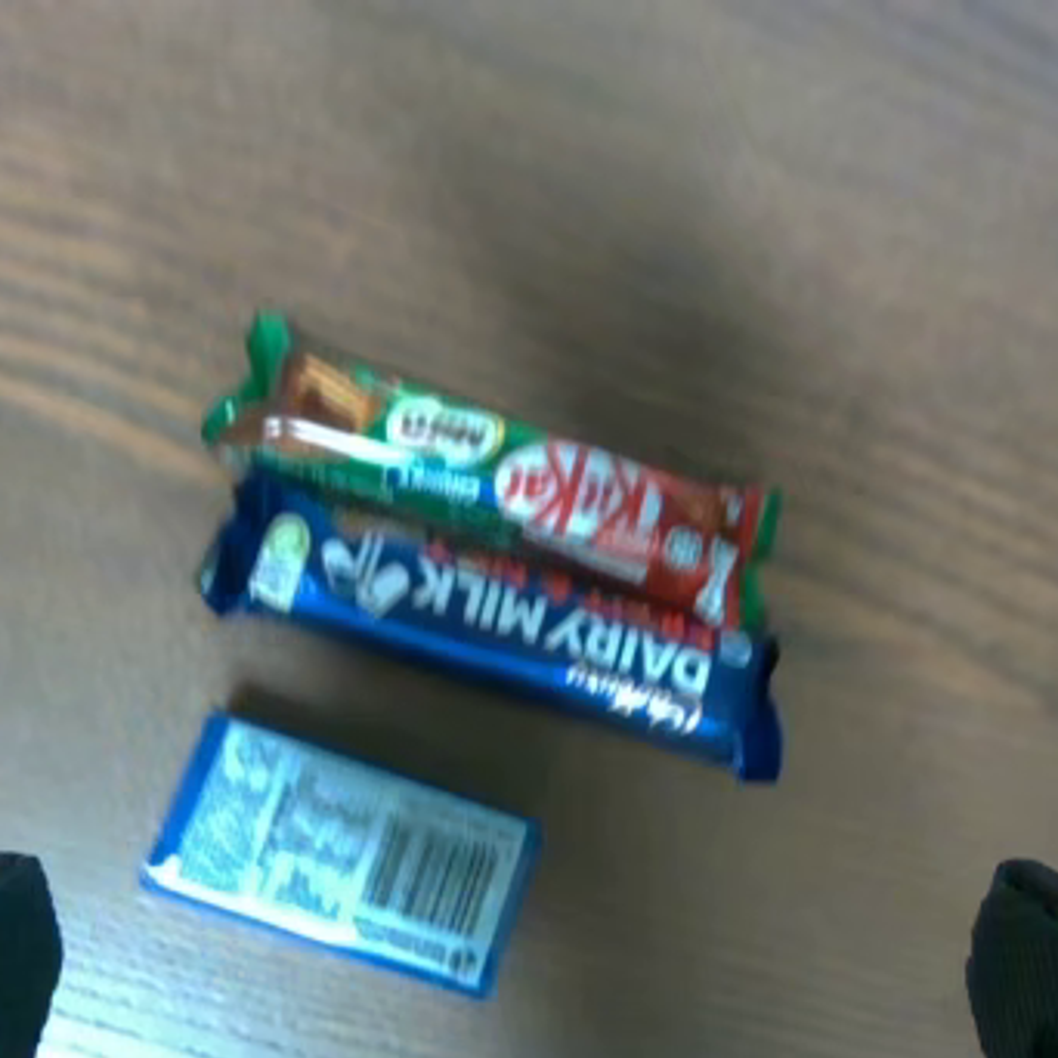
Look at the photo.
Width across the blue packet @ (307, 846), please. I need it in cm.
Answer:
about 3.7cm
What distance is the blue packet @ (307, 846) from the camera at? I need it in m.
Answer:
about 0.210m
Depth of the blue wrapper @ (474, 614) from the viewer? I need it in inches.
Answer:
about 9.2in
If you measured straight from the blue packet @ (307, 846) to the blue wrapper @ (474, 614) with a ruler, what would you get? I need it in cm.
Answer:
about 6.3cm
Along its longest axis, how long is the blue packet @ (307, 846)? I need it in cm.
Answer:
about 7.6cm
